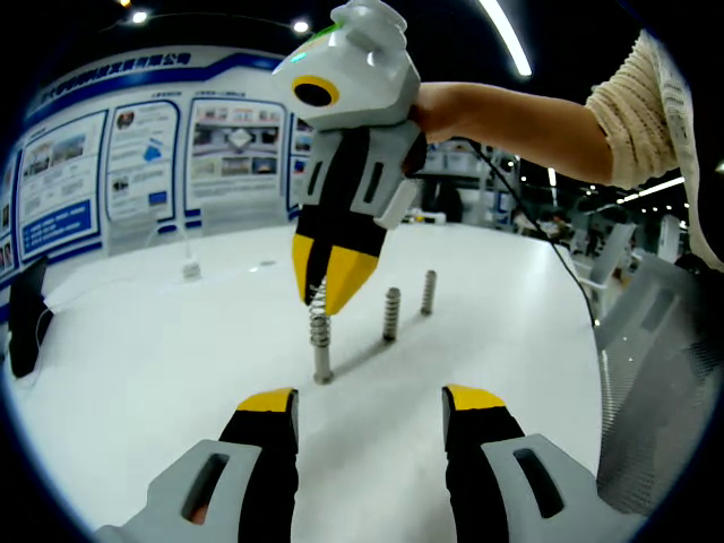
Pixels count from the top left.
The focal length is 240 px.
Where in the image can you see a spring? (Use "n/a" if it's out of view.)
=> 319,322
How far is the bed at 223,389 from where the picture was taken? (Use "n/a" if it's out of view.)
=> n/a
